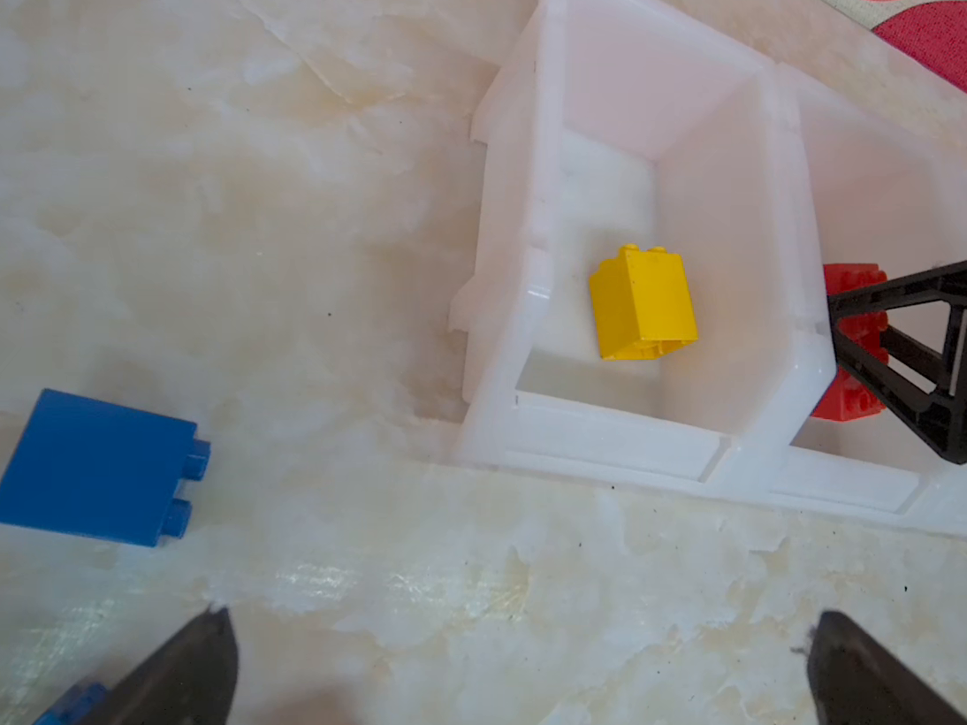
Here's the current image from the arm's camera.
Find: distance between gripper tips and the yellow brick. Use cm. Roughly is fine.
18 centimeters.
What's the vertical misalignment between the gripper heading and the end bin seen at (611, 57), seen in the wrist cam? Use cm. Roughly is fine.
Up 6 centimeters.
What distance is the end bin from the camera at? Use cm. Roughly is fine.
27 centimeters.
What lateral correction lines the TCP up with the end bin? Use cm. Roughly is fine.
Right 4 centimeters.
